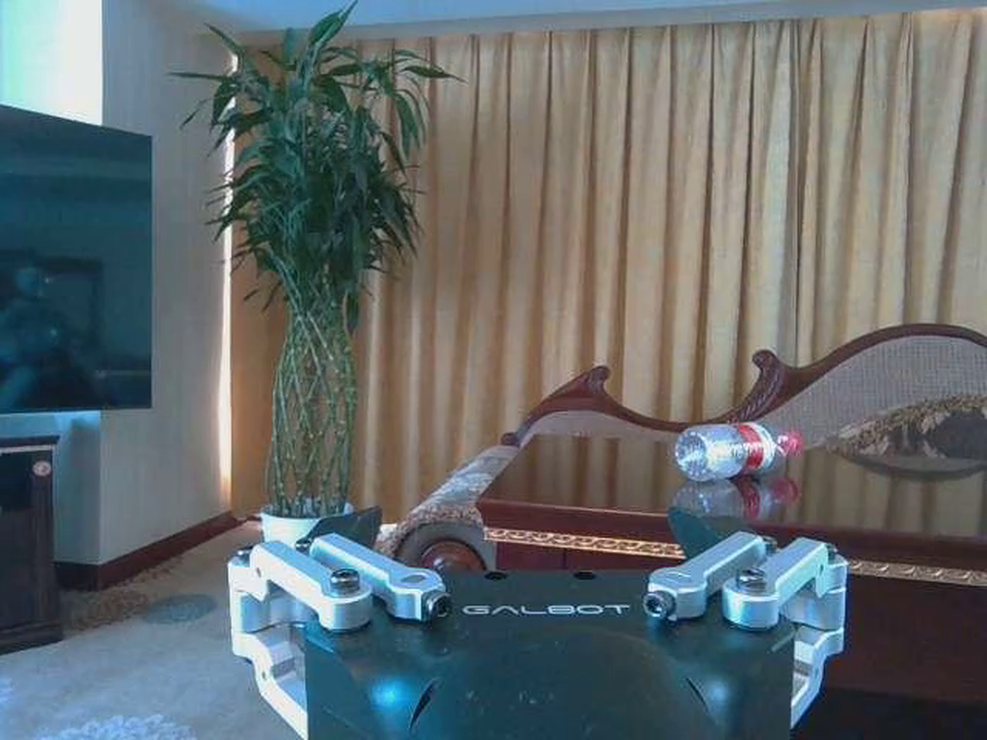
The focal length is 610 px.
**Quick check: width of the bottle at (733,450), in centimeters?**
6.1 cm.

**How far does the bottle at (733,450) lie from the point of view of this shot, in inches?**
27.5 in.

